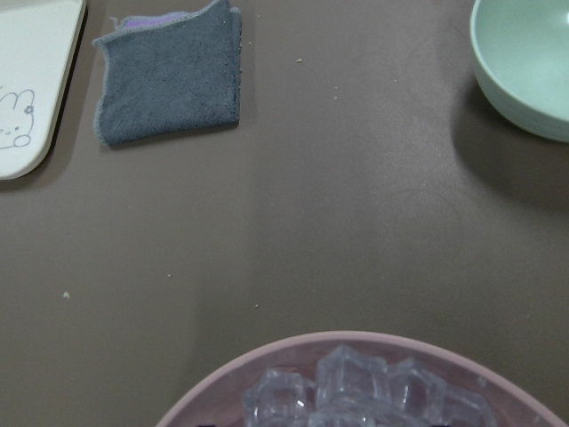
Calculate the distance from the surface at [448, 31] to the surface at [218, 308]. ~26.8 centimetres
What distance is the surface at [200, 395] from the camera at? ~16.7 centimetres
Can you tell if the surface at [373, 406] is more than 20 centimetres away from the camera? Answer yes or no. No
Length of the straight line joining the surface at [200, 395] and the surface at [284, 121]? ~21.3 centimetres
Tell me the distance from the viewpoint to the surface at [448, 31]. ~31.4 centimetres
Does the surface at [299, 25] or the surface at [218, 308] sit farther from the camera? The surface at [299, 25]
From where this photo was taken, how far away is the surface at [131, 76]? ~35.9 centimetres
